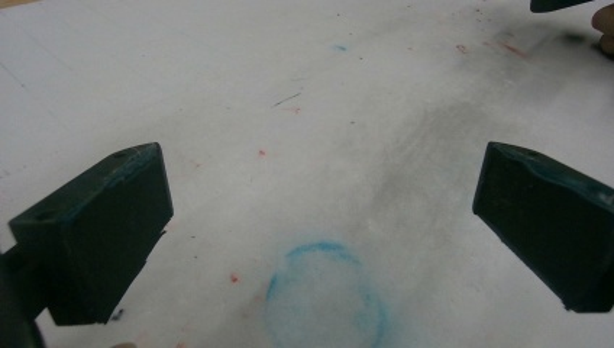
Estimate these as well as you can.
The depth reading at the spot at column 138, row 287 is 13.8 centimeters.
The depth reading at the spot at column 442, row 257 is 16.3 centimeters.
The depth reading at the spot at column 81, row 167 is 17.7 centimeters.
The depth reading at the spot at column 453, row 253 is 16.5 centimeters.
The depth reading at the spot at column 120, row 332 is 12.0 centimeters.
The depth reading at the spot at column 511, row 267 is 16.1 centimeters.
